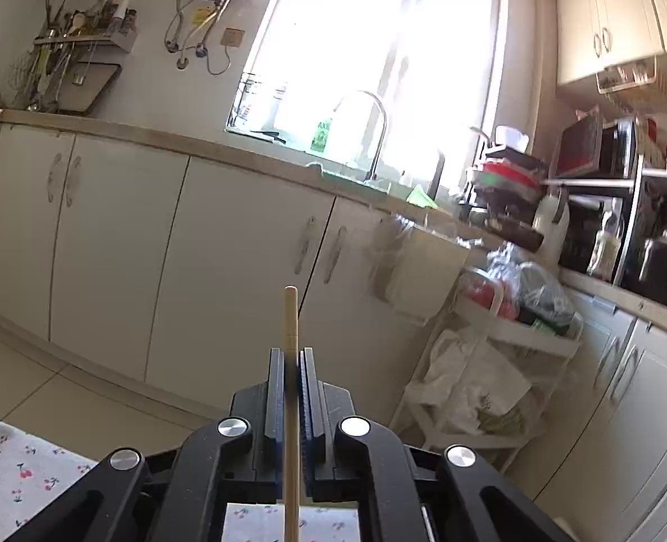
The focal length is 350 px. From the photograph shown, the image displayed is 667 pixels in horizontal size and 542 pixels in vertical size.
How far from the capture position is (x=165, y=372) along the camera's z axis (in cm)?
88.1

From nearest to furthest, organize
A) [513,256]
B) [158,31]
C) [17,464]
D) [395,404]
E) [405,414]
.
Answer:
1. [17,464]
2. [513,256]
3. [405,414]
4. [395,404]
5. [158,31]

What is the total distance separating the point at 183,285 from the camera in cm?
83.4

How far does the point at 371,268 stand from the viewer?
86.1 cm

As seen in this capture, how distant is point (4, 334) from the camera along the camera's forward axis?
0.79m

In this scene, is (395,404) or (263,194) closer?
(263,194)

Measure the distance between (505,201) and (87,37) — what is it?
5.853ft

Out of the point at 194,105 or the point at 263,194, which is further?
the point at 194,105

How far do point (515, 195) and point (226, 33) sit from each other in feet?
4.29

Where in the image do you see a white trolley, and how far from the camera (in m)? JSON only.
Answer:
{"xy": [484, 372], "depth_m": 0.712}

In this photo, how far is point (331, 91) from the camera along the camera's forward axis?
1.35 metres

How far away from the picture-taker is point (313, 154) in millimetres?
1326

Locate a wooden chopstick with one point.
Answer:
(290, 456)

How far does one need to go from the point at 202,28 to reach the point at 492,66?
4.562ft

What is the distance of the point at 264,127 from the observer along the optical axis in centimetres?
134.4

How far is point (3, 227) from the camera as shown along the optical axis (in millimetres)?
724

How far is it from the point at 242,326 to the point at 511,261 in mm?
699

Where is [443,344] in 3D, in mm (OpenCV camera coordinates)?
(267, 173, 789)

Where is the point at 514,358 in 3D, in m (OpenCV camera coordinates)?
(0.463, 0.216, 0.771)
